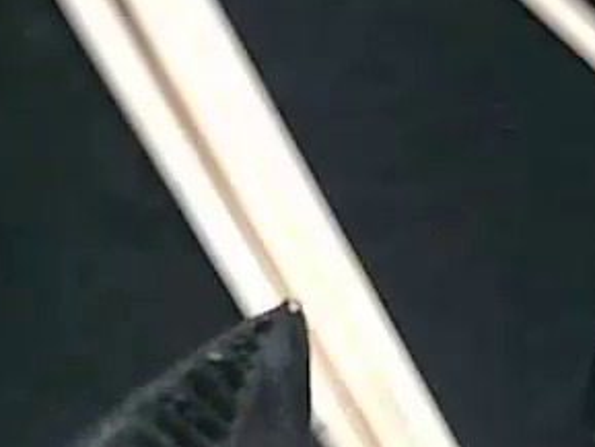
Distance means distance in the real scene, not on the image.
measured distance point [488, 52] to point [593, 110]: 1.0 in
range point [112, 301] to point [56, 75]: 1.6 in
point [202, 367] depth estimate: 4.5 in
